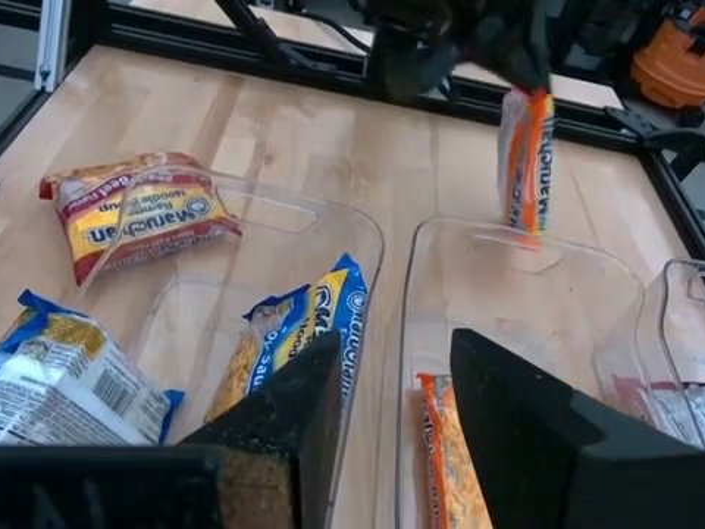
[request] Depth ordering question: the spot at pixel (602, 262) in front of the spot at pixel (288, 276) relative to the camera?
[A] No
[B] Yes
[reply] A
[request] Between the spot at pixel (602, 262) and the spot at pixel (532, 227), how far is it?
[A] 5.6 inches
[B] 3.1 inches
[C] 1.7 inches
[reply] A
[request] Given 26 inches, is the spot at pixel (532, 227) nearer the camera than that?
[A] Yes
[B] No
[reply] A
